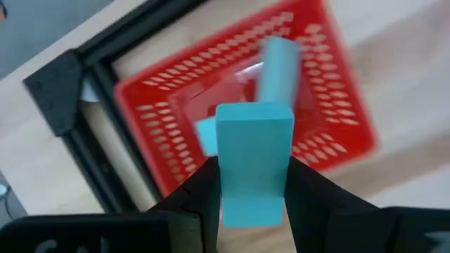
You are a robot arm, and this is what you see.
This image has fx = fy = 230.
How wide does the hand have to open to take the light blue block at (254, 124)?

approximately 2.7 cm

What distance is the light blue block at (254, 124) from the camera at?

approximately 8.3 cm

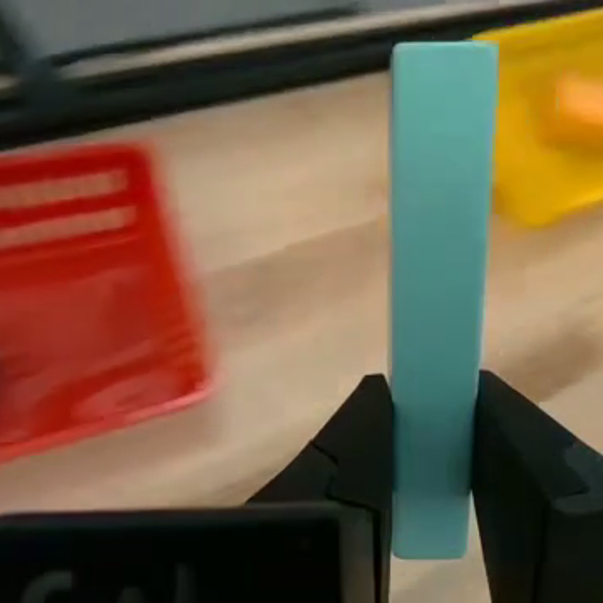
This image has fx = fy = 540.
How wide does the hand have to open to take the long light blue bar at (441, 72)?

approximately 1.4 cm

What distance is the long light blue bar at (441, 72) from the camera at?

approximately 7.5 cm

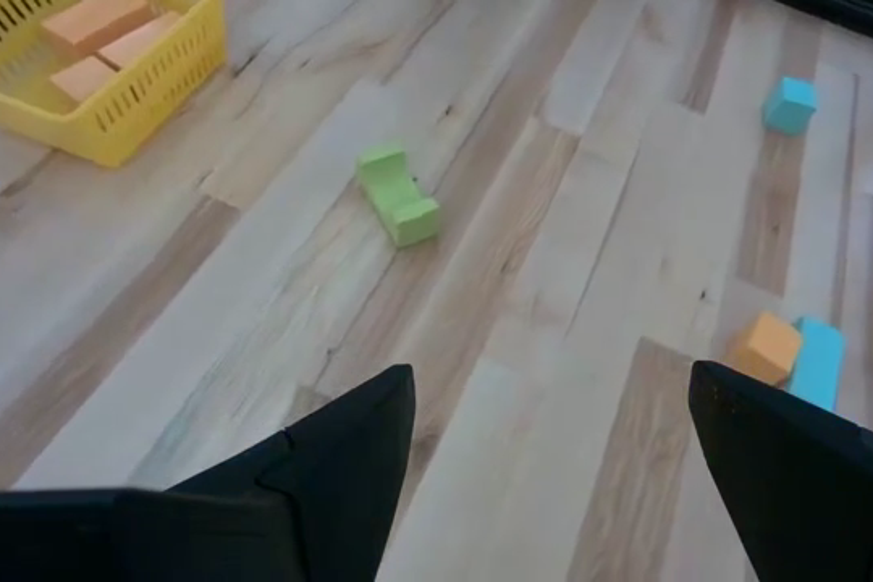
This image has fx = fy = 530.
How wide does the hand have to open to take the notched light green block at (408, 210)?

approximately 3.1 cm

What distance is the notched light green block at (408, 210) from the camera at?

approximately 32.1 cm

